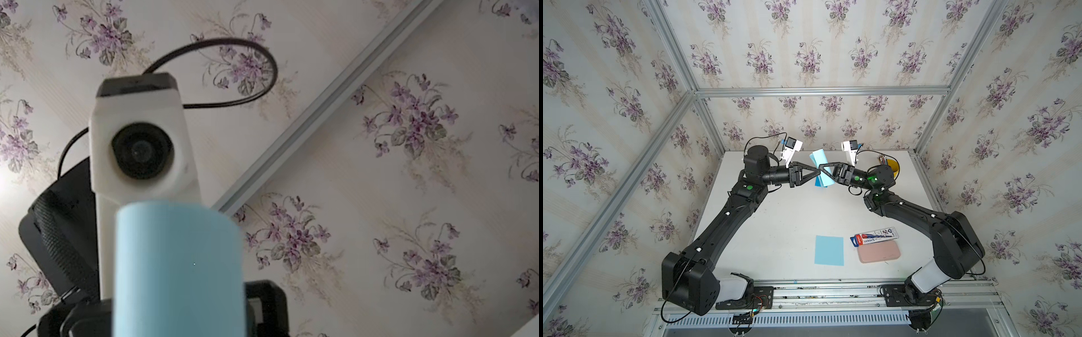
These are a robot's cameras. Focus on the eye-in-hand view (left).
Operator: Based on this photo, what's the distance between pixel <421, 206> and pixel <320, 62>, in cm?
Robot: About 24.3 cm.
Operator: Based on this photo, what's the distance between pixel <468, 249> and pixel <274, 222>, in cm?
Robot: About 27.5 cm.
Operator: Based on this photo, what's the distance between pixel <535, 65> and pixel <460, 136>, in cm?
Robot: About 12.3 cm.
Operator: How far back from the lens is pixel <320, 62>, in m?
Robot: Somewhere near 0.685 m.
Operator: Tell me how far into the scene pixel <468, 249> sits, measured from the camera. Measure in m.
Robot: Maybe 0.711 m.
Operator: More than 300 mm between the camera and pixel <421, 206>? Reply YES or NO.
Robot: YES.
